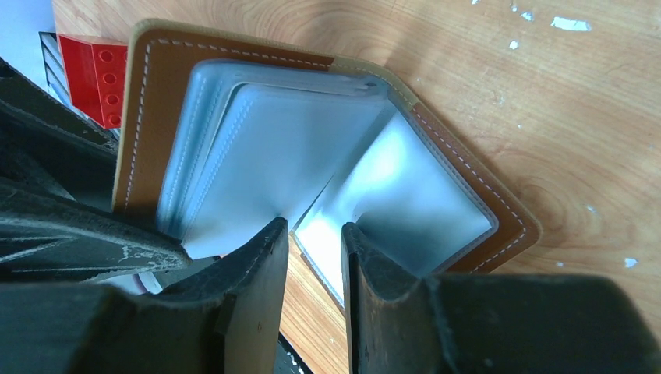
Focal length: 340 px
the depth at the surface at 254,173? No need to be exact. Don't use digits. One hundred eleven millimetres.
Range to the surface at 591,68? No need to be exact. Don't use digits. Eighty-six millimetres.
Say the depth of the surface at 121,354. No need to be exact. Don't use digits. Thirty-seven millimetres.
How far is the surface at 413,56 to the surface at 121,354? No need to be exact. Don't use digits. One hundred fifteen millimetres.
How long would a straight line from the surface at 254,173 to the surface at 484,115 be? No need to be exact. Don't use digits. Seventy-six millimetres.
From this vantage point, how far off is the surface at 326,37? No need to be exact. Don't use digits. One hundred forty millimetres.
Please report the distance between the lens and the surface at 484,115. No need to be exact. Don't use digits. One hundred six millimetres.
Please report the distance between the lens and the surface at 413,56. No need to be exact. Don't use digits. One hundred seventeen millimetres.
